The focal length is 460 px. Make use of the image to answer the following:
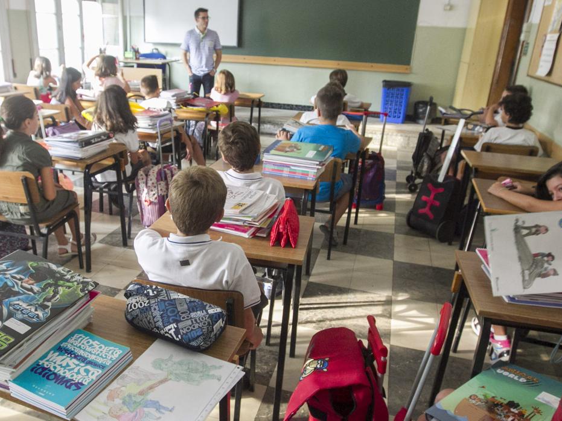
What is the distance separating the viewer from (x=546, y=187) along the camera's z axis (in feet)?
7.51

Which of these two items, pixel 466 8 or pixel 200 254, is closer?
pixel 200 254

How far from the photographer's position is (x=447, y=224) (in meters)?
3.62

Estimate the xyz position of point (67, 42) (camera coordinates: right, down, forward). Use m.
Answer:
(-3.55, -2.80, 7.53)

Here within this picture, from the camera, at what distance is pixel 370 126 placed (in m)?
7.01

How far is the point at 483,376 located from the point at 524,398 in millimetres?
123

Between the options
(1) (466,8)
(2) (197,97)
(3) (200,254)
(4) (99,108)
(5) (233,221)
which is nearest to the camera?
(3) (200,254)

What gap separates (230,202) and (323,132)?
1.41m

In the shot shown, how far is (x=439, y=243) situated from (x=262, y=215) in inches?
90.3

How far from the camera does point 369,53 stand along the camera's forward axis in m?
7.60

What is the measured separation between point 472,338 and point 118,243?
7.89 ft

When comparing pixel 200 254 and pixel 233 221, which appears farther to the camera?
pixel 233 221

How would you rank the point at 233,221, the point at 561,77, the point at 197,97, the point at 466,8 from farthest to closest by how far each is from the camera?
the point at 466,8 > the point at 197,97 > the point at 561,77 > the point at 233,221

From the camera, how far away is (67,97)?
14.4ft

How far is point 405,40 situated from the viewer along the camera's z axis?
7.40m

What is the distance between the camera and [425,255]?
3448 millimetres

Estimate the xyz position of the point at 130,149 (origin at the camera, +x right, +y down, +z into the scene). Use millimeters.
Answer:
(-1095, -446, 3307)

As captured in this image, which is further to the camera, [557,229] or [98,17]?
[98,17]

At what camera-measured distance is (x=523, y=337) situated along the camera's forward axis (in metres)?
1.99

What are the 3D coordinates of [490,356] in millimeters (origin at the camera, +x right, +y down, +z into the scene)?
(1062, 740, 2350)

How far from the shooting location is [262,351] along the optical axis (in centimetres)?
227

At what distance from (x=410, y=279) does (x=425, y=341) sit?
0.71m

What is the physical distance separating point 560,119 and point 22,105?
4.11m
